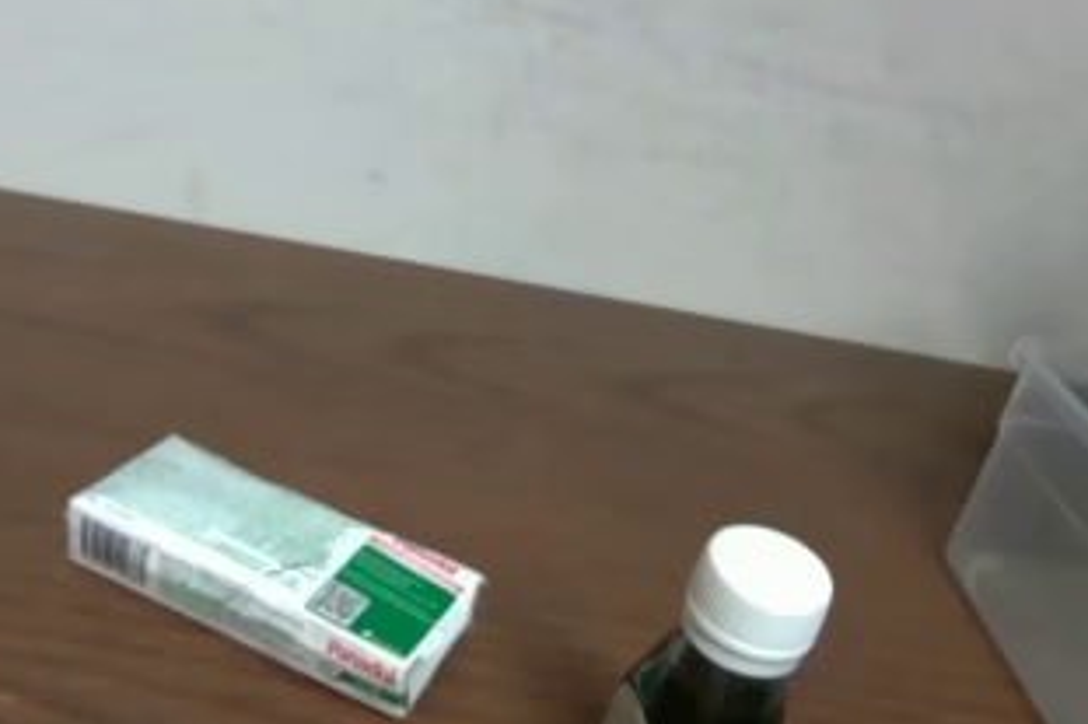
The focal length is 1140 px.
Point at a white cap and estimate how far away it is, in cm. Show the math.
Pixel: (757, 596)
Edge pixels: (723, 666), (789, 535)
Apparent span = √((789 - 723)² + (666 - 535)²) = 147 px
Real span ≈ 3.4 cm
Depth = focal length × real span / apparent span = 1140 × 3.4 / 147 = 26.4 cm
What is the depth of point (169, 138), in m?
0.566
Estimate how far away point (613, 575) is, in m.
0.426
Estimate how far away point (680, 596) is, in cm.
42.5
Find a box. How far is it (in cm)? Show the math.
Pixel: (330, 592)
Edge pixels: (93, 486), (449, 650)
Apparent span = √((449 - 93)² + (650 - 486)²) = 392 px
Real span ≈ 12.3 cm
Depth = focal length × real span / apparent span = 1140 × 12.3 / 392 = 35.8 cm
